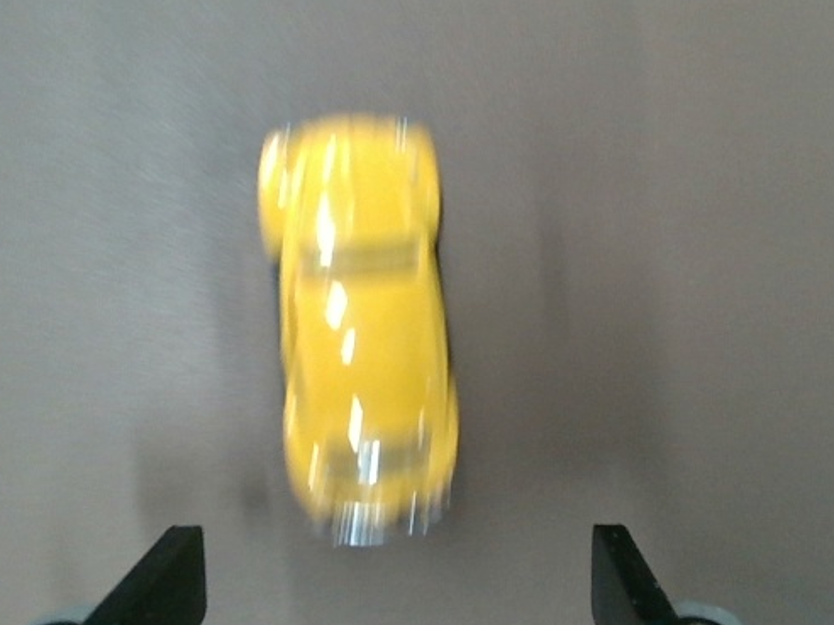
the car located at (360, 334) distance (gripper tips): 0.05 m
